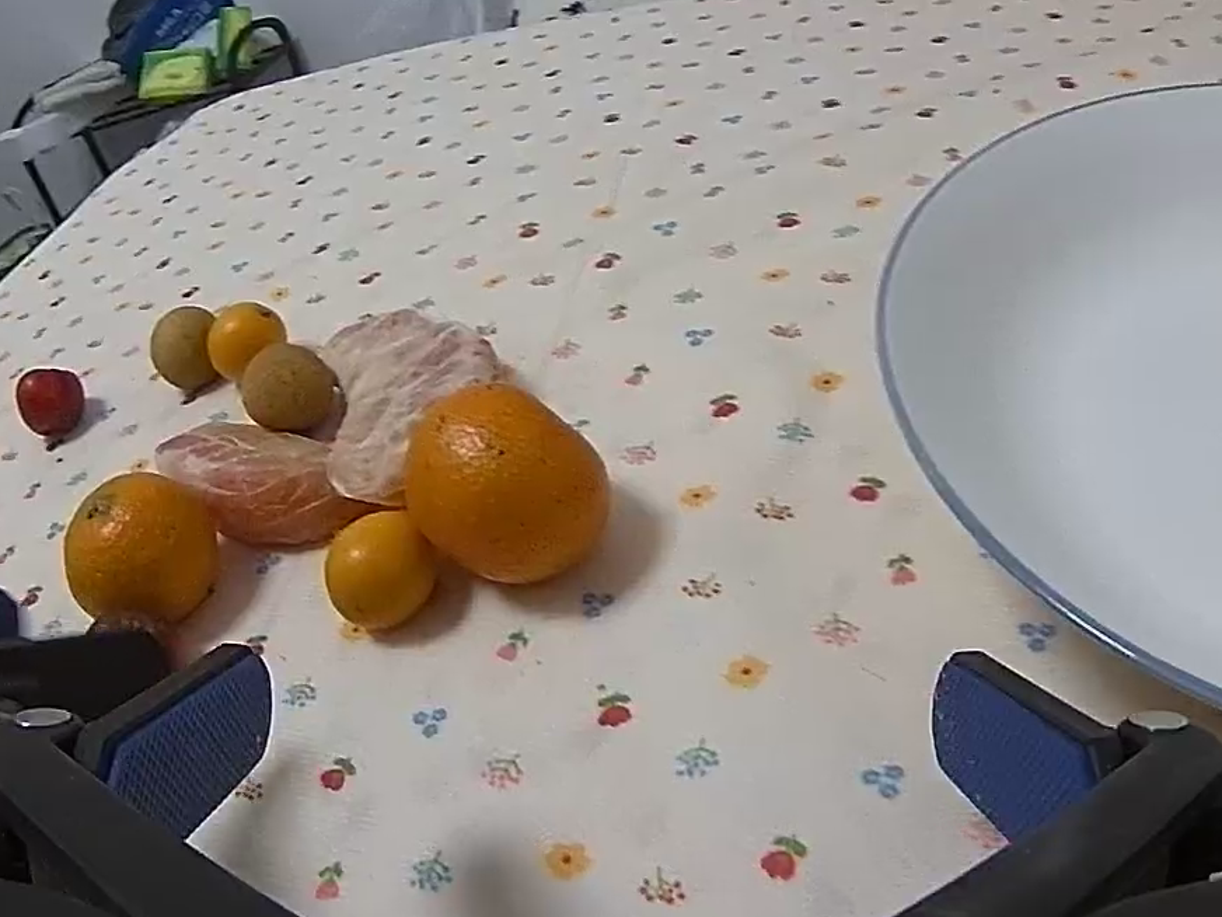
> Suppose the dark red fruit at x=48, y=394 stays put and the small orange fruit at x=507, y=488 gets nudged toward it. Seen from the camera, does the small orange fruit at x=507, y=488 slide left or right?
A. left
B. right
A
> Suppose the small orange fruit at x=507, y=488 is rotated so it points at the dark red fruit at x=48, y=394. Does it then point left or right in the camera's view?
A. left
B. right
A
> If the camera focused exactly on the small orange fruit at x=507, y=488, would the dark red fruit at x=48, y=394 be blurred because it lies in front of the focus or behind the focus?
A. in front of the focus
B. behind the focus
B
